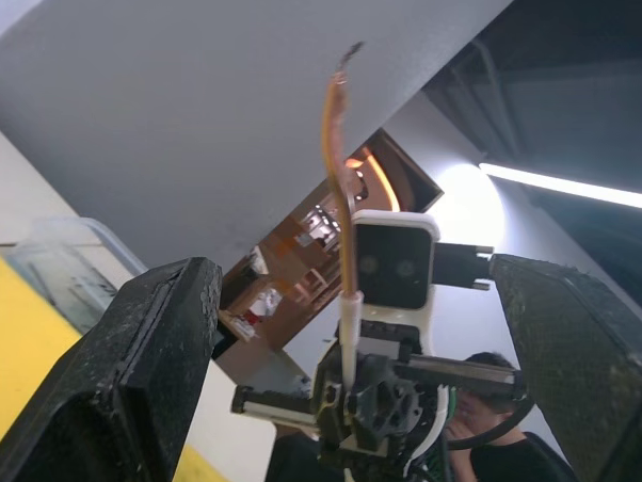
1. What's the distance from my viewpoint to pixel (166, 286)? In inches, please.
The camera is 3.0 inches from pixel (166, 286).
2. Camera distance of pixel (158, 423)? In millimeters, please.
Close to 64 millimeters.
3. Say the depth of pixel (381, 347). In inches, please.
The camera is 7.3 inches from pixel (381, 347).
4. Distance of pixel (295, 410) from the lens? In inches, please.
Pixel (295, 410) sits about 7.3 inches away.
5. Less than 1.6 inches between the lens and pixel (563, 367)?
No
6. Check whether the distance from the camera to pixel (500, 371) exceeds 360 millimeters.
No
